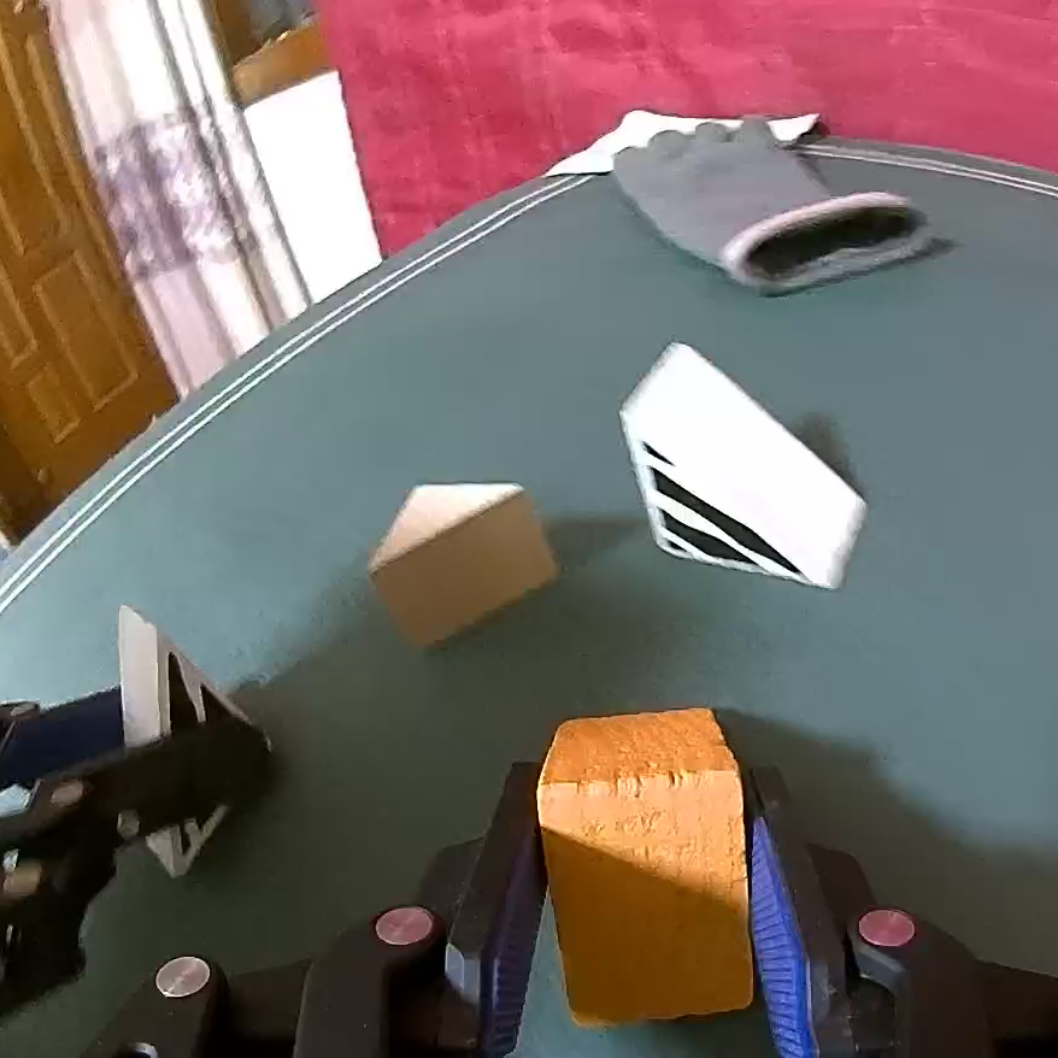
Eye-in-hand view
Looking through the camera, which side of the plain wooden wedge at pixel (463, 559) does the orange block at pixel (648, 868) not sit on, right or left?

left

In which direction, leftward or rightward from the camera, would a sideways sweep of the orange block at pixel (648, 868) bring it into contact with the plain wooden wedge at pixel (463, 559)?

leftward

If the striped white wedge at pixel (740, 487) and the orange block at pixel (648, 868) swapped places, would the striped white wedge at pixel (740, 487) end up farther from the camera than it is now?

no

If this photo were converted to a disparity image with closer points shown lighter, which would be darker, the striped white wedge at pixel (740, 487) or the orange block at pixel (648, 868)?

the striped white wedge

